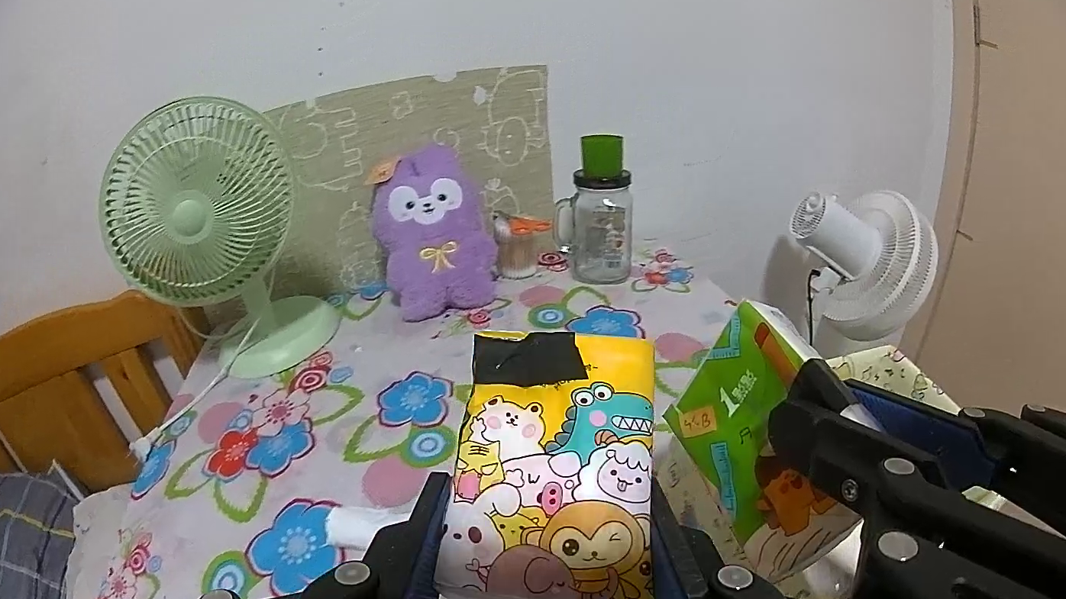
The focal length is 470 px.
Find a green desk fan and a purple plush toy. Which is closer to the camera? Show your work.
Green desk fan: at (196, 190), depth ≈ 32.0 cm
Purple plush toy: at (434, 238), depth ≈ 52.4 cm
Comparison: 32.0 < 52.4
Closer: green desk fan
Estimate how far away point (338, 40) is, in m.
0.456
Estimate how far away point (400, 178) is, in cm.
53.8
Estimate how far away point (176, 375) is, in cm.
60.5
